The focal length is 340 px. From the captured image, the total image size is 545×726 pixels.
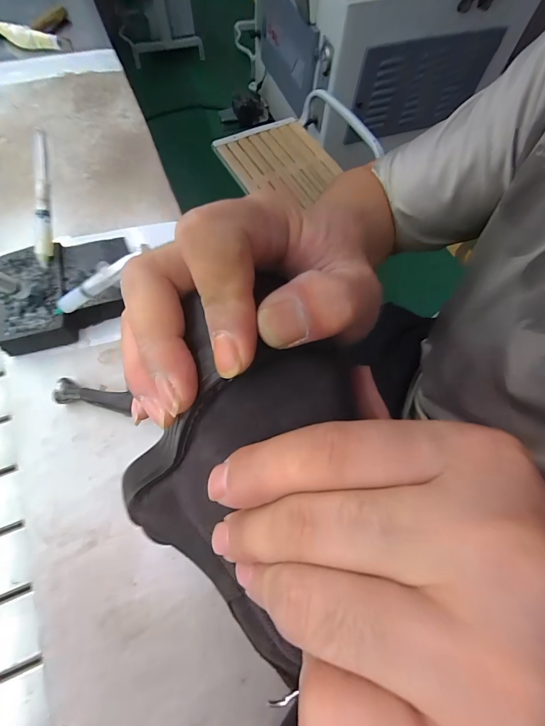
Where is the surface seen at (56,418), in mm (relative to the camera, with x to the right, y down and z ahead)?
(-231, 59, 362)

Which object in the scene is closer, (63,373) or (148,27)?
(63,373)

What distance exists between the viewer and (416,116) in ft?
4.396

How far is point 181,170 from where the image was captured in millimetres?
1504

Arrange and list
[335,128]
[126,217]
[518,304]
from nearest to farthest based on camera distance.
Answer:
[518,304], [126,217], [335,128]

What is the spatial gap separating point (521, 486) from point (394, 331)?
48.5 cm

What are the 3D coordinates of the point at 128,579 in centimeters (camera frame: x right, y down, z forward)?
(-13.0, 19.7, 30.7)

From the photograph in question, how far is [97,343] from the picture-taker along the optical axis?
1.313 feet

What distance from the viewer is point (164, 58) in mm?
1958

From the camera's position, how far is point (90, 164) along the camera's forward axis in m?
0.513

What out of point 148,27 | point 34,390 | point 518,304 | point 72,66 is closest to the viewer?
point 518,304

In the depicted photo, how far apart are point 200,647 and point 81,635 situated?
10.1 cm

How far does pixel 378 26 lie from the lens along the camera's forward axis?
1034 millimetres

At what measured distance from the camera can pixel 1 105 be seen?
0.574 m

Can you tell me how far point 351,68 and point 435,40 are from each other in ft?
1.023

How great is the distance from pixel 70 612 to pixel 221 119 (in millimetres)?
1959

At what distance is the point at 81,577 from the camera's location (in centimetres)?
30.4

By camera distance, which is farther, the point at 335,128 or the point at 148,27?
the point at 148,27

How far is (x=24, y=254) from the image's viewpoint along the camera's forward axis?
0.406 m

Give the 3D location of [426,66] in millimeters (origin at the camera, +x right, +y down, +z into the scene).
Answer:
(533, -1028, 1172)

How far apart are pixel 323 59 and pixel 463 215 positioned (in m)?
1.207

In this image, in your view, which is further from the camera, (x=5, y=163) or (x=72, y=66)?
(x=72, y=66)

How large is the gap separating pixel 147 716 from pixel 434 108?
6.003 feet
